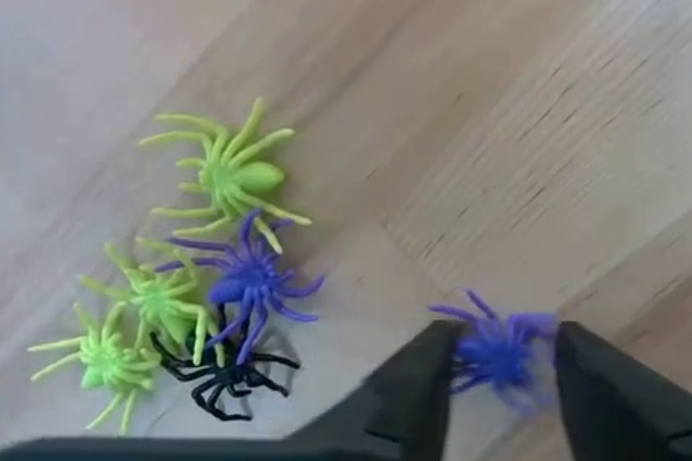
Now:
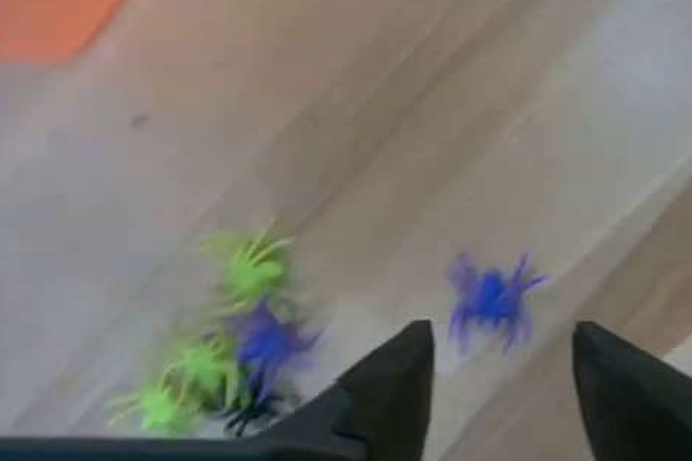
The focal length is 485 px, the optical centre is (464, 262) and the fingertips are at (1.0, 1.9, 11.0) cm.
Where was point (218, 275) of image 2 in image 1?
[187, 177]
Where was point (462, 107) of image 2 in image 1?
out of view
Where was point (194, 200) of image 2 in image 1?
[161, 61]
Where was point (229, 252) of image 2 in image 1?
[205, 142]
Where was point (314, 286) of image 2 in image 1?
[318, 206]
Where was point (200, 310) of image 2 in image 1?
[160, 226]
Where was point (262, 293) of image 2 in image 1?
[247, 209]
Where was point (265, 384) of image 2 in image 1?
[248, 338]
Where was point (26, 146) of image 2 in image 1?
out of view
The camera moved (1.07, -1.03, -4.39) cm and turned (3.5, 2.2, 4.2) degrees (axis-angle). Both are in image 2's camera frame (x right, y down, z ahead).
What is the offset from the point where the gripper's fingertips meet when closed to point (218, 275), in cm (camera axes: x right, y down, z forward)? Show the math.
Same point in image 1: (187, 177)
Lens distortion: small
Without the rotation = (187, 177) rotated by (-3.5, -2.2, -4.2) degrees = (159, 227)
Shift in x = 159 − 218 = -59 px
Pixels from centre = 159 − 464 = -305 px
Depth = (focal length × move right − pixels from centre × move ahead) ÷ shift = (485 × 1.07 − (-305) × (-4.39)) ÷ (-59) = (518.95 − 1338.95) ÷ (-59) = -820 ÷ (-59) = 13.9 cm
Right of the camera = (x − centre x) × depth ÷ focal length = (218 − 464) × 13.9 ÷ 485 = -7.1 cm
Down from the camera = (y − centre y) × depth ÷ focal length = (275 − 262) × 13.9 ÷ 485 = 0.4 cm
From the fingertips = (right, down, depth) − fingertips = (-7.1, 0.4, 13.9) − (1.0, 1.9, 11.0) = (-8.1, -1.5, 2.9) cm
Between the fingers? no
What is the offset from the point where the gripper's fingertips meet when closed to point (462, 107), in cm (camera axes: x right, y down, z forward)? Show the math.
Same point in image 1: out of view, so can't triangulate
Depth by eye ≈ 13.1 cm
Right of the camera = (x − centre x) × depth ÷ focal length = (462 − 464) × 13.1 ÷ 485 = -0.1 cm
Down from the camera = (y − centre y) × depth ÷ focal length = (107 − 262) × 13.1 ÷ 485 = -4.2 cm
From the fingertips = (right, down, depth) − fingertips = (-0.1, -4.2, 13.1) − (1.0, 1.9, 11.0) = (-1.1, -6.1, 2.1) cm
Between the fingers? no
